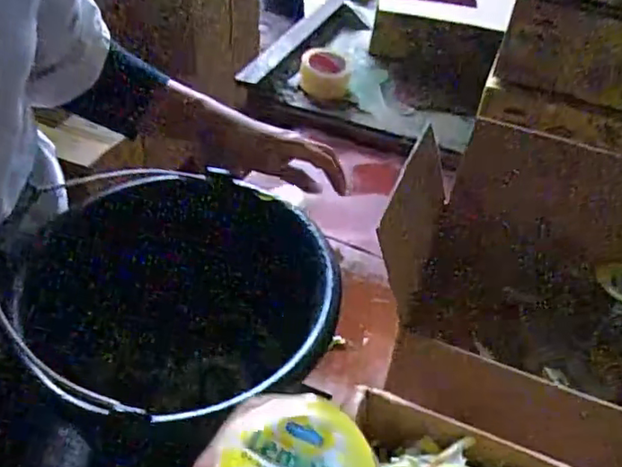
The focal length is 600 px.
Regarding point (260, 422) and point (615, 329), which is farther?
point (615, 329)

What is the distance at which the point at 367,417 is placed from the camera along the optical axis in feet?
1.793

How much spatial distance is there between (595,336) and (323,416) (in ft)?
1.716

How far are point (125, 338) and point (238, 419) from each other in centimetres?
30.1

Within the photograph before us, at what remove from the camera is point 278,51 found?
1.224 m

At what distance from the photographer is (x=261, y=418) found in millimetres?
292

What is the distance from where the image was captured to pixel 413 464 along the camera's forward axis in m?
0.499

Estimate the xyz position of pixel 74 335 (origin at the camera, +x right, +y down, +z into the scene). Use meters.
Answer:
(-0.216, 0.093, 0.546)

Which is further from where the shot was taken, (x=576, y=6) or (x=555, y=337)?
(x=576, y=6)

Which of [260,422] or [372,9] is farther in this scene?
[372,9]

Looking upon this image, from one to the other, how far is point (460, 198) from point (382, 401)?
325mm

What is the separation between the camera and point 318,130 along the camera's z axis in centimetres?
111.6

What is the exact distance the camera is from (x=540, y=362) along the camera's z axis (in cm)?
72.9

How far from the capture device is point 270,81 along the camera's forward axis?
117.4cm

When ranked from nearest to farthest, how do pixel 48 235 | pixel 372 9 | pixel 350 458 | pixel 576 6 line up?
pixel 350 458, pixel 48 235, pixel 576 6, pixel 372 9

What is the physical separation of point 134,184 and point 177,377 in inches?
7.42

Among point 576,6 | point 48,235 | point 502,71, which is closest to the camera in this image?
point 48,235

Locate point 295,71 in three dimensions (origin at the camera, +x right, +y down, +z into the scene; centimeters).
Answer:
(-3.1, -32.2, 118.9)

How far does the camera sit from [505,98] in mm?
978

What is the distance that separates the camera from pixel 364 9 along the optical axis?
1386 millimetres

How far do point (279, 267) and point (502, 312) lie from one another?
323 millimetres

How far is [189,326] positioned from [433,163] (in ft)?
1.281

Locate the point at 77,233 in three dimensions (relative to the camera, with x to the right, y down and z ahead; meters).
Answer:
(-0.216, 0.000, 0.556)
